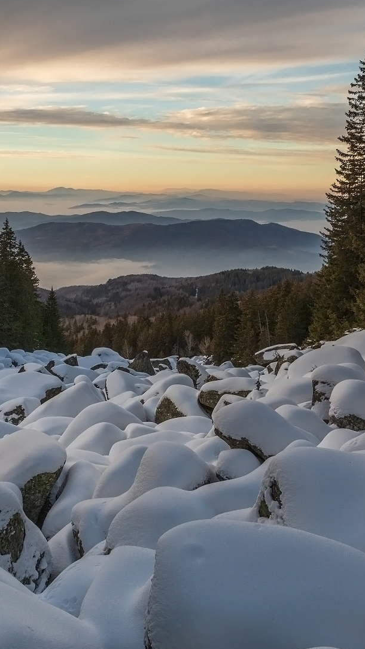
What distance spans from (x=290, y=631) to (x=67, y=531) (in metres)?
4.61

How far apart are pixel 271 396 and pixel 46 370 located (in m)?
12.0

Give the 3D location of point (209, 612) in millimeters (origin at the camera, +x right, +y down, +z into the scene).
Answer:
(150, 1587, 3020)

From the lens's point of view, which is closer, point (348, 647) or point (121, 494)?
point (348, 647)

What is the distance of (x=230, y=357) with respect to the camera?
2747 inches

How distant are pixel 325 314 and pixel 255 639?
43117 millimetres

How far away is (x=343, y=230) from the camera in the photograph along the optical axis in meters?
42.6

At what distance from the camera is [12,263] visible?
53.1 metres

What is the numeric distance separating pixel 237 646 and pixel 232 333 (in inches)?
2731

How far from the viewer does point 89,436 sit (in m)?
10.5

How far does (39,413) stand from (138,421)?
134 inches

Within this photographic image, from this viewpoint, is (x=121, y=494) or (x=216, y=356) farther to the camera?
(x=216, y=356)

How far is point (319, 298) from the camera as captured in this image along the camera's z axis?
50.4 metres

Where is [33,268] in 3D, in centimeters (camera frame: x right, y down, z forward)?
(-1589, -594, 5886)

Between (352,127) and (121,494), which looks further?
(352,127)

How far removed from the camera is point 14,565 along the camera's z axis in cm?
556

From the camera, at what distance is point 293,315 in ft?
221

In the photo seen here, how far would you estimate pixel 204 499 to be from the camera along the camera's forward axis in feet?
18.9

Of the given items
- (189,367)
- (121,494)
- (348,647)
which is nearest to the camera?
(348,647)

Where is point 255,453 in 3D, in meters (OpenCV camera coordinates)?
(1.07, 1.90, 8.09)

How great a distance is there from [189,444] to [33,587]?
13.5ft

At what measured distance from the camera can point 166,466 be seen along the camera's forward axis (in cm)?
675

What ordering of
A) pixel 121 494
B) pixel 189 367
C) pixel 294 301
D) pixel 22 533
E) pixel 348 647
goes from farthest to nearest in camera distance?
pixel 294 301 → pixel 189 367 → pixel 121 494 → pixel 22 533 → pixel 348 647
